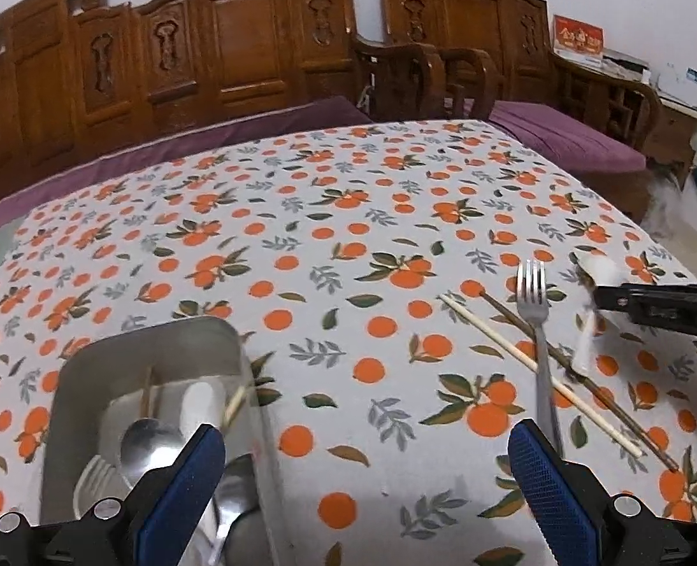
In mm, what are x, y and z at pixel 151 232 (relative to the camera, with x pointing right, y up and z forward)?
(-224, 61, 405)

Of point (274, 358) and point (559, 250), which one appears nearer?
point (274, 358)

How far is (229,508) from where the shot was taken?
18.0 cm

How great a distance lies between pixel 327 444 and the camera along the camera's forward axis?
8.41 inches

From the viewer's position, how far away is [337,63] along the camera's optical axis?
1.130 metres

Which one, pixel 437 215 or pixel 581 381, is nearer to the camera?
pixel 581 381

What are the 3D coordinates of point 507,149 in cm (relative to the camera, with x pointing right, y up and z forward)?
(25.2, 22.1, 57.1)

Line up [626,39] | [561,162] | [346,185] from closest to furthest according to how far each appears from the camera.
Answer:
[346,185] < [561,162] < [626,39]

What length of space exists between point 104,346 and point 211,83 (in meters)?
1.110

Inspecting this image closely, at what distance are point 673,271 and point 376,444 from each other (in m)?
0.392

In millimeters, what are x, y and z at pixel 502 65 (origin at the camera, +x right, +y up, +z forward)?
(565, 842, 1244)

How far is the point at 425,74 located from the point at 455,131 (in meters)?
0.178

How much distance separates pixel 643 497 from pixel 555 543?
17.6 cm

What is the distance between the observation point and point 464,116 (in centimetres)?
88.4

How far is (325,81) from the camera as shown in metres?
1.145

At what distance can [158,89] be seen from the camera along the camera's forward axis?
3.334ft

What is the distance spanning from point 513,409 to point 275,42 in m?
1.232

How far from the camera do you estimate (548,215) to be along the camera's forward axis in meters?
0.411

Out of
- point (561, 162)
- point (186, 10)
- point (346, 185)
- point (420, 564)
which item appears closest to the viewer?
point (420, 564)

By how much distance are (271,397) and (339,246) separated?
16.7 centimetres

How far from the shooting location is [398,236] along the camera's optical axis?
374 mm

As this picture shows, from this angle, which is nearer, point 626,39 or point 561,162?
point 561,162

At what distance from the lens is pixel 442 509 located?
17.9 cm
